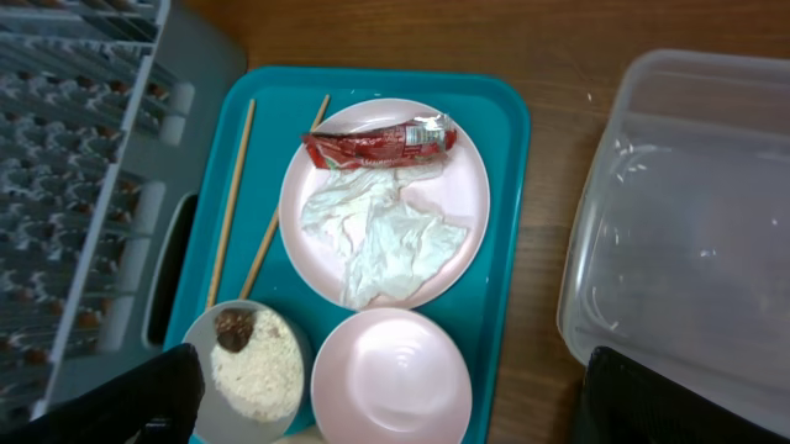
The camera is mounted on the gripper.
For the rice to come early in a sideways sweep across the picture, which side should the sweep start on, right or left?
left
To avoid crossing, the arm entering from the image's left edge should take which object, the red snack wrapper or the rice?
the rice
